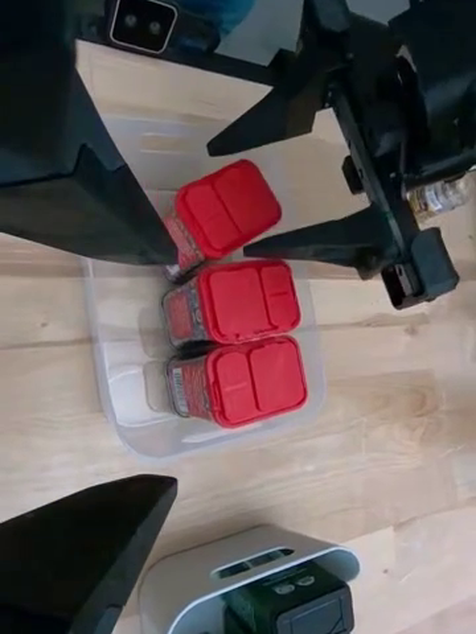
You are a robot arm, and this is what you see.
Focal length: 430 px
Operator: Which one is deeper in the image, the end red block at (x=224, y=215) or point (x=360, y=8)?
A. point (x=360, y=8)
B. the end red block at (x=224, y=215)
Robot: A. point (x=360, y=8)
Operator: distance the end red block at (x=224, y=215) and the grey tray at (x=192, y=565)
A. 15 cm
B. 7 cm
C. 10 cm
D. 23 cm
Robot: D. 23 cm
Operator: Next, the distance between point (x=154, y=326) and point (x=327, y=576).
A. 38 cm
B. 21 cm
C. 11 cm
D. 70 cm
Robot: B. 21 cm
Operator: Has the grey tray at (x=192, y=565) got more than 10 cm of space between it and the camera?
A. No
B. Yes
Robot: B. Yes
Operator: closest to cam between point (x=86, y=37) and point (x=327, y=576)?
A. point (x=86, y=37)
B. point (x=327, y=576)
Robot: B. point (x=327, y=576)
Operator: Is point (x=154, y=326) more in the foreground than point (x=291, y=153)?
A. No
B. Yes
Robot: B. Yes
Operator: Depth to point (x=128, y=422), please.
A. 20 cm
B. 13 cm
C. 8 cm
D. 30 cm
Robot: D. 30 cm
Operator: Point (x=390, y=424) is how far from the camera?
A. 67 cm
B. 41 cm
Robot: B. 41 cm
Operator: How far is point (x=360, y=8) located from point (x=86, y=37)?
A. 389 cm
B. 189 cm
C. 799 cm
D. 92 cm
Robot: B. 189 cm
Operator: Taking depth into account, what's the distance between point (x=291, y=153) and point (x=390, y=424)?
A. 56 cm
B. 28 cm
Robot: B. 28 cm
